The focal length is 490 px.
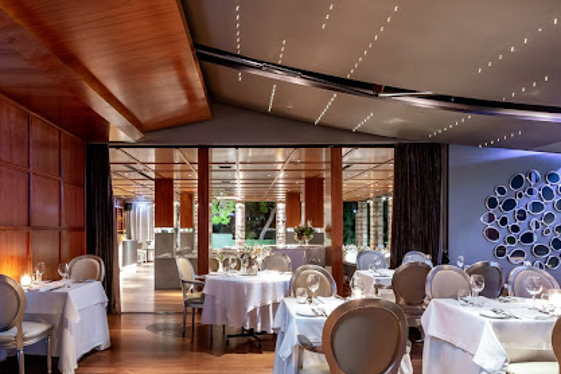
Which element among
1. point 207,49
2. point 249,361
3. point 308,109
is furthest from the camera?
point 308,109

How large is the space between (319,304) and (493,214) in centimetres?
600

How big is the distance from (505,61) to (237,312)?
3.82 m

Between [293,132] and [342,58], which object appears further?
[293,132]

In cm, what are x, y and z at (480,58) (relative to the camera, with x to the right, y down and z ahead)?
(183, -117, 490)

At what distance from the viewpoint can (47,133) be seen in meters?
6.29

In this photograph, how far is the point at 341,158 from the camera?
8576 millimetres

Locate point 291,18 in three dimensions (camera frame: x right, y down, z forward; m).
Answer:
(0.08, -1.56, 4.76)

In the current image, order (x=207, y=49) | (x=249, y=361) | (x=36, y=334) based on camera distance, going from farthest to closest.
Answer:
(x=207, y=49) > (x=249, y=361) > (x=36, y=334)

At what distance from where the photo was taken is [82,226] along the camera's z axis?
7.52 meters

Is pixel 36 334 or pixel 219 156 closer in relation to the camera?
pixel 36 334

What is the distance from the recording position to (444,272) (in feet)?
17.2

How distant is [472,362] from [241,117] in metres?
5.67

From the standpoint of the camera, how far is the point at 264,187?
14235 millimetres

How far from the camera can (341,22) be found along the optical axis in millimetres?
4644

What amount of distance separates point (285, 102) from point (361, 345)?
17.2 feet

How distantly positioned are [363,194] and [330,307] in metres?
13.5

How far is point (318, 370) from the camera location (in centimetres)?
308

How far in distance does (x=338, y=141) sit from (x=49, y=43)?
5.29 m

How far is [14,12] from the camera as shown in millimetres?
3342

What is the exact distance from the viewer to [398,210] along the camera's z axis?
8.63m

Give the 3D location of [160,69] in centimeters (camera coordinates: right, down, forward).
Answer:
(-128, -124, 523)

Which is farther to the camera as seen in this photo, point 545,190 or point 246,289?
point 545,190
